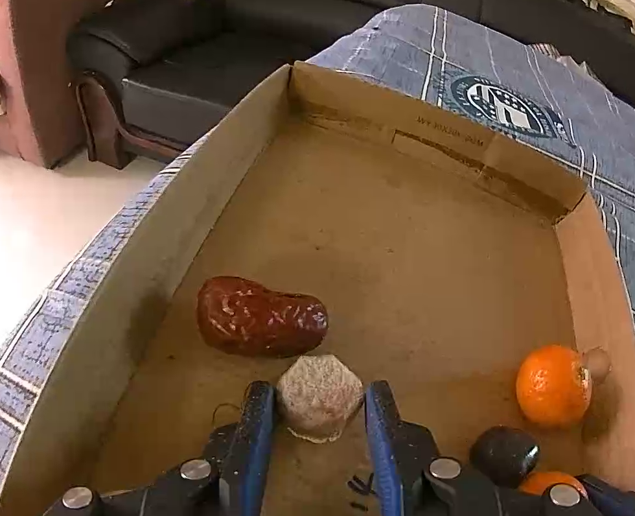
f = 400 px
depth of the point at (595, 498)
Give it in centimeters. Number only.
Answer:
9.4
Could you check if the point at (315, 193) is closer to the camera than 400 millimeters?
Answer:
yes
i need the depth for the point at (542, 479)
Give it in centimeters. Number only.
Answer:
10.7
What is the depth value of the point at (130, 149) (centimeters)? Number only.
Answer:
119.1
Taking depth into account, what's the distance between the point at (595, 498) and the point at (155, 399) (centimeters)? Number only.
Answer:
15.8
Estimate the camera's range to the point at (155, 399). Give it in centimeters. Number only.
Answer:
12.1
